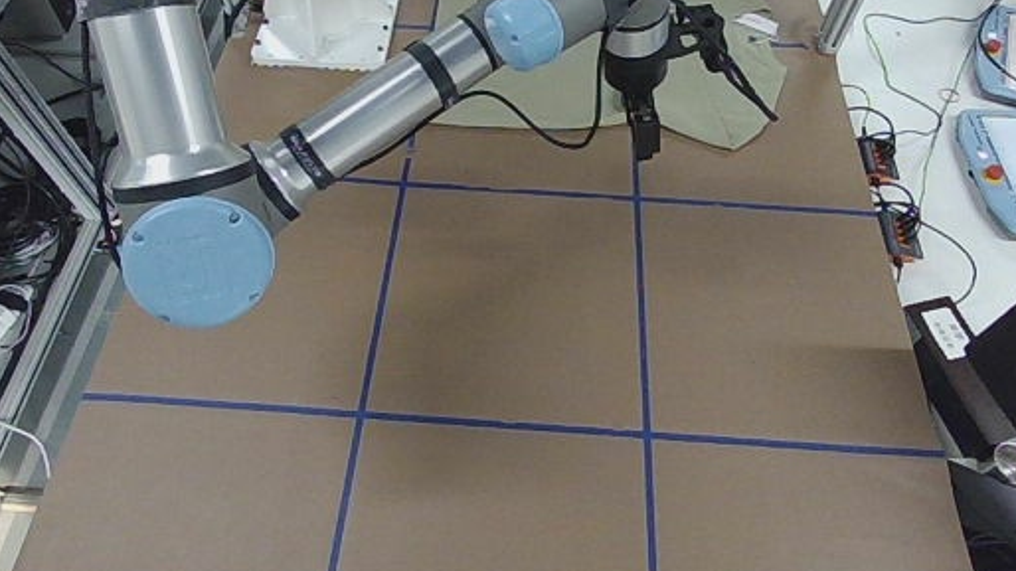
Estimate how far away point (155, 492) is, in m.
0.958
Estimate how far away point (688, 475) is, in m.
0.975
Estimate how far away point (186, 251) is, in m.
0.588
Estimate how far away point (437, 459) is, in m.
0.984
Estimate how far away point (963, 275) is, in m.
1.253
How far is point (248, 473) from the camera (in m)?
0.976
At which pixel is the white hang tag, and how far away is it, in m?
(750, 20), 1.492 m
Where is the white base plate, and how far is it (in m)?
(323, 10), 1.381 m
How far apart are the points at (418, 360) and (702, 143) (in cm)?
63.5
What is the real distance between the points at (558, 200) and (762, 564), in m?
0.603
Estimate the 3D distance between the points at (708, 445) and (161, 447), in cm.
74.7
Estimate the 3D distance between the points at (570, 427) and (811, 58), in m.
0.892
